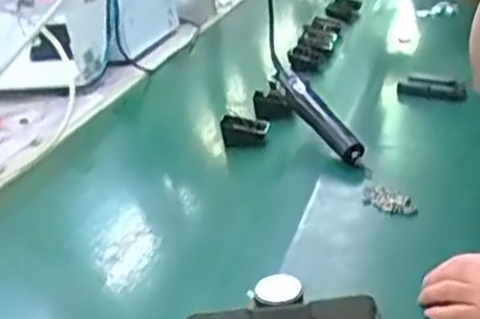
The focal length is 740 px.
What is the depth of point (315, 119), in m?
1.015
